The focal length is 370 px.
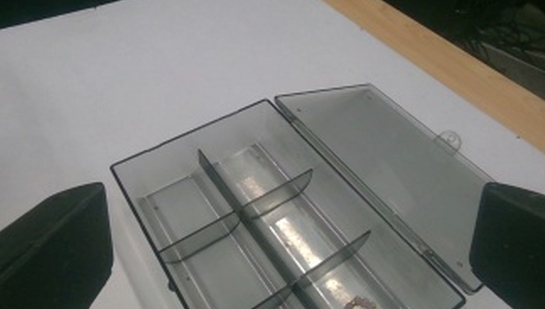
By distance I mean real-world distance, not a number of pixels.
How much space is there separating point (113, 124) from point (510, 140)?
344 mm

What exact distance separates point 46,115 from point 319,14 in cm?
32.0

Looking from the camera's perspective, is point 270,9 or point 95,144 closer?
point 95,144

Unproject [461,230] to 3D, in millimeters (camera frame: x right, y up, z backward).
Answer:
(134, -55, -267)

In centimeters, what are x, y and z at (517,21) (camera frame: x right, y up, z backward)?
(110.8, 60.4, -176.1)

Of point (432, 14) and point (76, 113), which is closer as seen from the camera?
point (76, 113)

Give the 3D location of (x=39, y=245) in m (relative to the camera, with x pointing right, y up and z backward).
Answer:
(-0.040, -0.016, -0.060)

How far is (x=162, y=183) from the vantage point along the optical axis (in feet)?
0.872

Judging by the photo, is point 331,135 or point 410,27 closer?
point 331,135

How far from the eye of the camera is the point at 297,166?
0.279m

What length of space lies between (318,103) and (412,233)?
16.0cm

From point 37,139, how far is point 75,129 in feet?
0.099

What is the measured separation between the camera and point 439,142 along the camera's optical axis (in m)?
0.317

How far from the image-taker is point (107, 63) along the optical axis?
1.193 feet

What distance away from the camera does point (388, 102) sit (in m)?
0.348

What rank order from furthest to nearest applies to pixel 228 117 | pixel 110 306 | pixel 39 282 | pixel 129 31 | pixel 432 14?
pixel 432 14
pixel 129 31
pixel 228 117
pixel 110 306
pixel 39 282

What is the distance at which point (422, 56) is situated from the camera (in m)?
0.431

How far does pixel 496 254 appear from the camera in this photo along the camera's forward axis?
0.081 meters

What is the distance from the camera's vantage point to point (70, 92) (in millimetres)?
333

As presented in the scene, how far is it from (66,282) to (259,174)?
0.220 meters

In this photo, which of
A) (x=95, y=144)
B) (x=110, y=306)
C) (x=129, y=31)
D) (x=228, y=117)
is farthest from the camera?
(x=129, y=31)

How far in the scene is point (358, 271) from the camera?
23.8 cm

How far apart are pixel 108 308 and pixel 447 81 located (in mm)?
381
